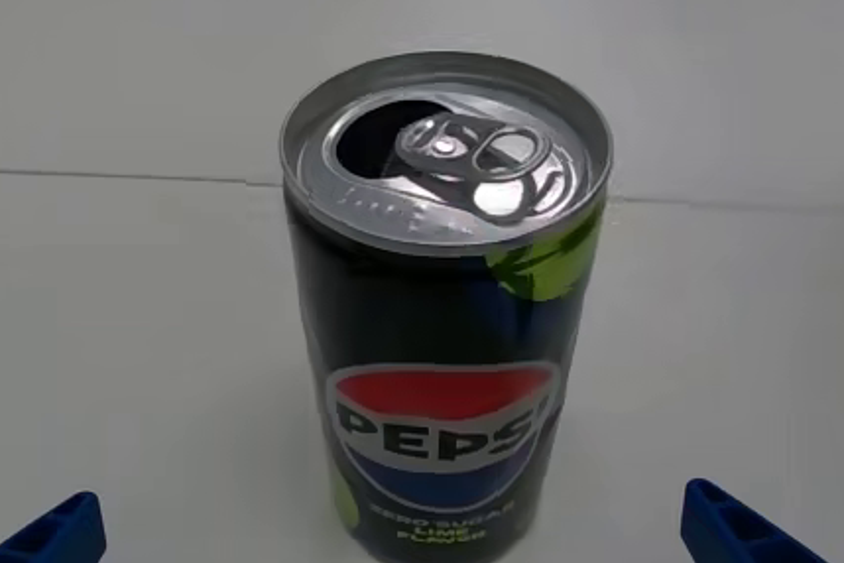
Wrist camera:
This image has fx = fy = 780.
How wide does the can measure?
It measures about 4.9cm.

